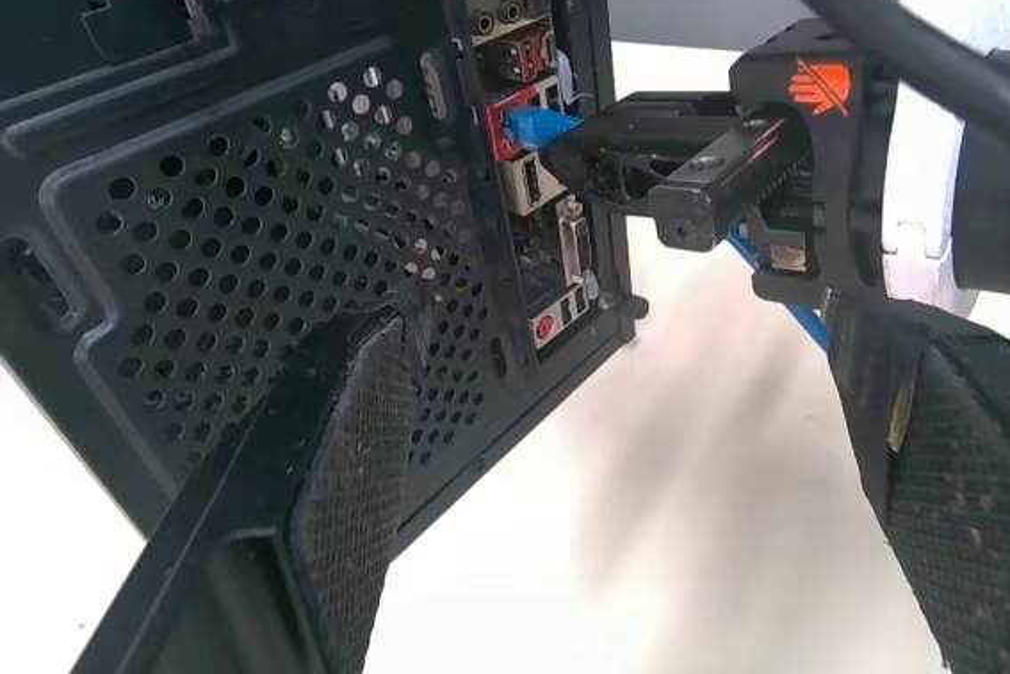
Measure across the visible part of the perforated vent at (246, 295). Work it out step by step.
Actual size ≈ 10.2 cm
Endpoints: (117, 323), (478, 247)
Size in pixels = sqrt((478 - 117)^2 + (323 - 247)^2) = 369 px
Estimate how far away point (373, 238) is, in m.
0.190
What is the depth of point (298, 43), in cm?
15.7
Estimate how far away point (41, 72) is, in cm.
12.5
